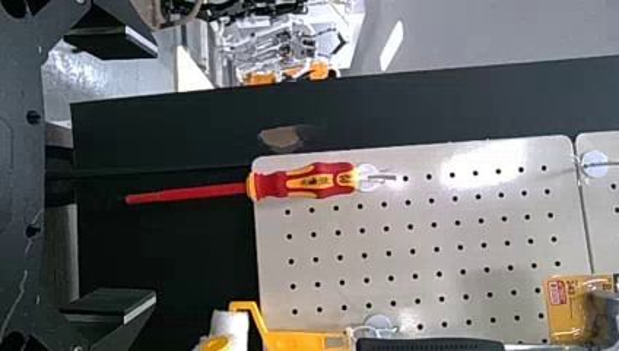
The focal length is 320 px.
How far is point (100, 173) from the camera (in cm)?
41.1
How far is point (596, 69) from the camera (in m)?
0.436
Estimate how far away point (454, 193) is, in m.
0.382
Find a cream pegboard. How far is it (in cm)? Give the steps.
Pixel: (432, 252)
Endpoints: (259, 258), (584, 236)
Apparent size = sqrt((584 - 259)**2 + (258 - 236)**2) = 326 px
Physical size ~ 38.8 cm
Distance = focal length * physical size / apparent size = 320 * 38.8 / 326 = 38.1 cm
